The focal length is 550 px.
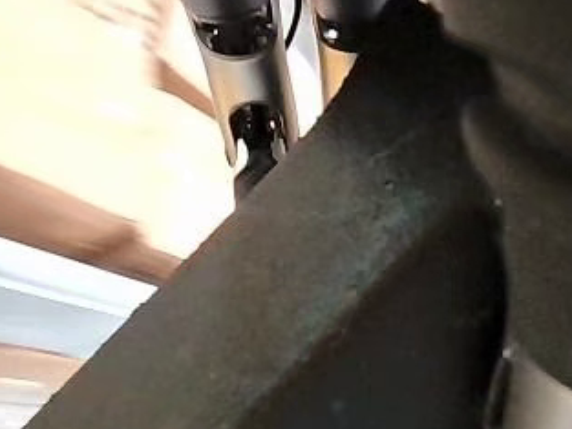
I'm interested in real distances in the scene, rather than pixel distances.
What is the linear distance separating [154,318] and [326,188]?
0.04m

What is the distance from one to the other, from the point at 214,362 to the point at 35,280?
355 millimetres

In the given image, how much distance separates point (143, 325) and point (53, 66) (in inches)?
16.34

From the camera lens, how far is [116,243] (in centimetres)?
47.0

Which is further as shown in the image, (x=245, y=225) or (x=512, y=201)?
(x=245, y=225)

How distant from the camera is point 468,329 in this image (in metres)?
0.08

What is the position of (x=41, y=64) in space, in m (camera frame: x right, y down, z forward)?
(-0.173, -0.108, 0.459)

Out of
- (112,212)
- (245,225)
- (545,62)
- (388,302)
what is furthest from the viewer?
(112,212)

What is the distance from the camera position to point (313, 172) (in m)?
0.09

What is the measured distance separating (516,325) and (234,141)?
9.4cm

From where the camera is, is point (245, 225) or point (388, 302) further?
point (245, 225)

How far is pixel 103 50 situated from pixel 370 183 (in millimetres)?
486

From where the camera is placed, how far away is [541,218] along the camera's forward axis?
61 millimetres

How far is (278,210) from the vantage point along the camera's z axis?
95mm

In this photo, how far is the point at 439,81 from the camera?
0.09 meters

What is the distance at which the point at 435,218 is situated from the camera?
0.07m

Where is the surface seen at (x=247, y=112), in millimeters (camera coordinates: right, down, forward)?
(-9, -25, 142)

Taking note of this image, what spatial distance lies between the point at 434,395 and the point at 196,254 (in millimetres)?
48

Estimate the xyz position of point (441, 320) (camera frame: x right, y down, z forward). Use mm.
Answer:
(23, 16, 78)

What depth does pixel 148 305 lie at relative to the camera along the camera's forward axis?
0.10m

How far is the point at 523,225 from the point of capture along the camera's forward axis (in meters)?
0.06

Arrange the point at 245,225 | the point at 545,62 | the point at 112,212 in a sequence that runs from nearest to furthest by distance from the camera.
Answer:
the point at 545,62 → the point at 245,225 → the point at 112,212

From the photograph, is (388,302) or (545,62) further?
(388,302)
